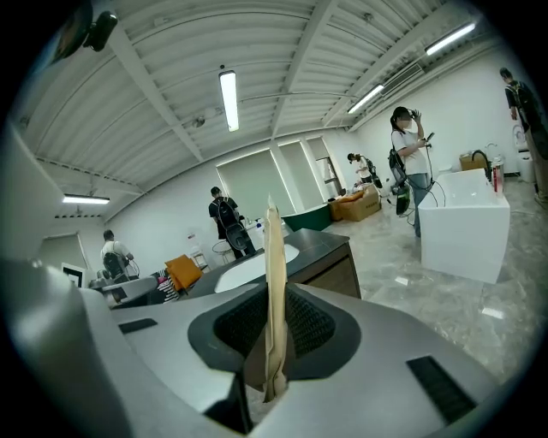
Judge whether point column 254, row 121 lies more than 130 centimetres away from the camera. Answer yes or no. Answer: Yes.
Quick one: depth of point column 172, row 166 in centimetres? Answer: 261 centimetres.
Compute the depth of point column 163, row 158 in camera coordinates. Measure in centimetres. Answer: 215 centimetres.
Where along the depth axis is point column 352, row 226, counting from the camera in centimetres? Answer: 251 centimetres.
Checking: how far is point column 271, row 105 from my camera right now in centimetres? Answer: 219 centimetres.
depth from camera for point column 185, row 186
Measure in centimetres. Answer: 290 centimetres.
